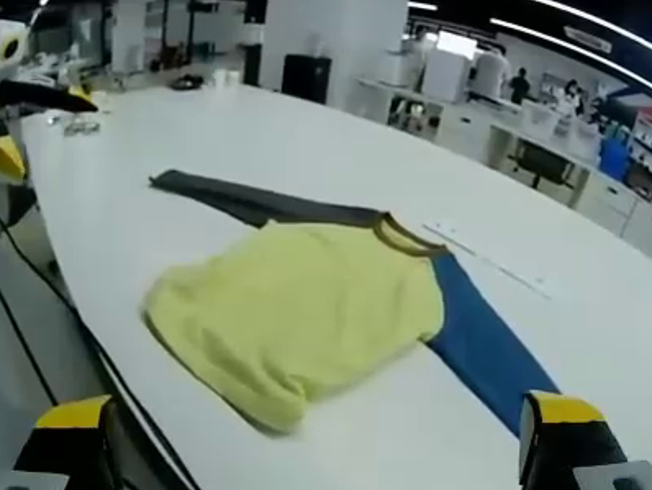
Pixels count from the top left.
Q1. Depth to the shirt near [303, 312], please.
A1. It's roughly 0.409 meters from the lens.

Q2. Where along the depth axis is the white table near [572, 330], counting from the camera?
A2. Roughly 0.447 meters.

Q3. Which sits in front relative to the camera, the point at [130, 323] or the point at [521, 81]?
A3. The point at [130, 323], I think.

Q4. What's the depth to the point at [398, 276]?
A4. 0.505 meters.

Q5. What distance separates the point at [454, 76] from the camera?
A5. About 2.225 meters from the camera.

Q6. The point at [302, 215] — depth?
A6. Roughly 0.607 meters from the viewpoint.

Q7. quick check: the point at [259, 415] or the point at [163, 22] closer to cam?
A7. Pretty sure it's the point at [259, 415].

